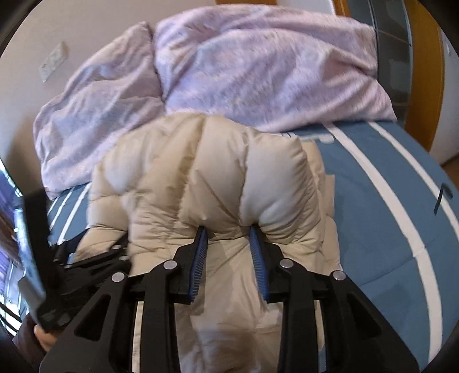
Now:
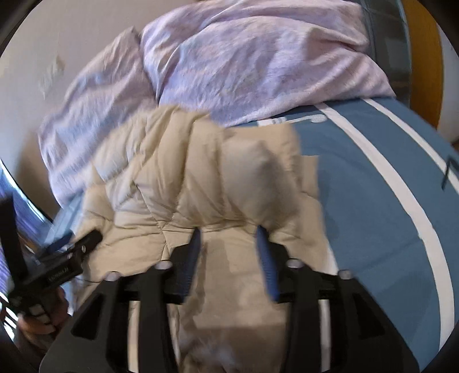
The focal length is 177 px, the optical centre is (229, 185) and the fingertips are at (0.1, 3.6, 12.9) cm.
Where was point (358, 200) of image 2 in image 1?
[364, 221]
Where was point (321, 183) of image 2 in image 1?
[333, 204]
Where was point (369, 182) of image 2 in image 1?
[372, 204]
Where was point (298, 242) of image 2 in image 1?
[318, 257]
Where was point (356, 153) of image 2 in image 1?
[360, 174]
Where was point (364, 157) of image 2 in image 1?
[367, 179]
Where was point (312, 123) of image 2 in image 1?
[321, 143]
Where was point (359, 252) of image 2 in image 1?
[364, 267]
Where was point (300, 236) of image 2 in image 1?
[319, 251]
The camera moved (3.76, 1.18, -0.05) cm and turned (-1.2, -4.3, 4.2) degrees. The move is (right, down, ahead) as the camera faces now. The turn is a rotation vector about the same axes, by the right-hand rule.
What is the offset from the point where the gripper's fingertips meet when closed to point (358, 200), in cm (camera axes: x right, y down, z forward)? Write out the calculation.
In image 1: (364, 221)
Lens distortion: too large to triangulate
Depth by eye ≈ 15.4 cm
Right of the camera ≈ 14.0 cm
Down from the camera ≈ 1.6 cm
From the fingertips = (right, down, depth) − fingertips = (14.0, 1.6, 15.4) − (0.1, 3.6, 12.9) = (13.9, -2.0, 2.5) cm
Between the fingers? no
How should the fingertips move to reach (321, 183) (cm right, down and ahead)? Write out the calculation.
In image 1: (333, 204)
Lens distortion: too large to triangulate
Depth by eye ≈ 18.9 cm
Right of the camera ≈ 10.8 cm
Down from the camera ≈ -0.2 cm
From the fingertips = (right, down, depth) − fingertips = (10.8, -0.2, 18.9) − (0.1, 3.6, 12.9) = (10.7, -3.8, 6.0) cm
Between the fingers? no
